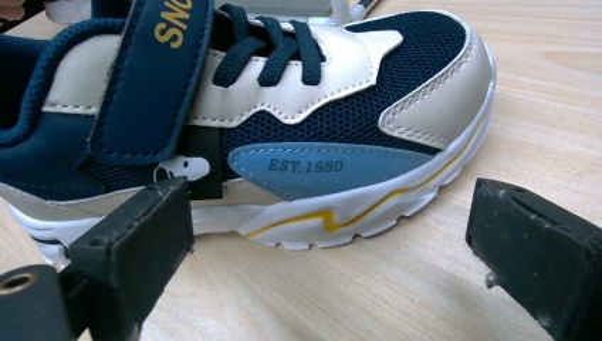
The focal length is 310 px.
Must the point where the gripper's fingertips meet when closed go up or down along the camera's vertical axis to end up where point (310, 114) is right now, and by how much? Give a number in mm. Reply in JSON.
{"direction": "up", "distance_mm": 25}

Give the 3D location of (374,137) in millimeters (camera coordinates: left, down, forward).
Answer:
(-24, -11, 103)

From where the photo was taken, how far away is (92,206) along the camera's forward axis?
109 millimetres

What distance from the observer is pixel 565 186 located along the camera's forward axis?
0.117 metres

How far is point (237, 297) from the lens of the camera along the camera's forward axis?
0.404ft

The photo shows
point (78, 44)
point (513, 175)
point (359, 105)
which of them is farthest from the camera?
point (513, 175)

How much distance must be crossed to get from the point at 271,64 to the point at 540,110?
0.127 meters

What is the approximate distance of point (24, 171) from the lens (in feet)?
0.310

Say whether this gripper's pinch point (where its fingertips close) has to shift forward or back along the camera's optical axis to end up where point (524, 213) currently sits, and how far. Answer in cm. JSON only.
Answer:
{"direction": "back", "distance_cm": 4.6}

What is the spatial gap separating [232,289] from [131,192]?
0.181 ft

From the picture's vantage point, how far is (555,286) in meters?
0.061

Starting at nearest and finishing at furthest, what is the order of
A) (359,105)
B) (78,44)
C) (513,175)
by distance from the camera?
(78,44) → (359,105) → (513,175)

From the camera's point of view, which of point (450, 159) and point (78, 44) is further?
point (450, 159)

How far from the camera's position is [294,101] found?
0.328 ft

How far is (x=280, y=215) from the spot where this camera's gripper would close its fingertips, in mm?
19

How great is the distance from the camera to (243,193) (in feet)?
0.353

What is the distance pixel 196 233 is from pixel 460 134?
0.113m

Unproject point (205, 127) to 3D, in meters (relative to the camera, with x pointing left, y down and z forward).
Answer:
(0.029, -0.013, 0.094)

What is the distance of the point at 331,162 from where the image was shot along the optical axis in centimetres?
10.3

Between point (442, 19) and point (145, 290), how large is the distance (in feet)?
0.441

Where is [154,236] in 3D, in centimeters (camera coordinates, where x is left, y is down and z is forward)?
(3.3, 1.5, 7.0)

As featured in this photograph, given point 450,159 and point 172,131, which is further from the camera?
point 450,159

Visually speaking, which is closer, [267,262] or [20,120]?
[20,120]

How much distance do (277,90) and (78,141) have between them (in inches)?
2.35

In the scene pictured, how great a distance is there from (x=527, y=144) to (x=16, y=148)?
186 millimetres

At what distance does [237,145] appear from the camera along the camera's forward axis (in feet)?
0.321

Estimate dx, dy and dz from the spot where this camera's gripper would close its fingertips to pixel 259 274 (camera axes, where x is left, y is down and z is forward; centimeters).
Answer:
(2.6, 3.6, 1.4)
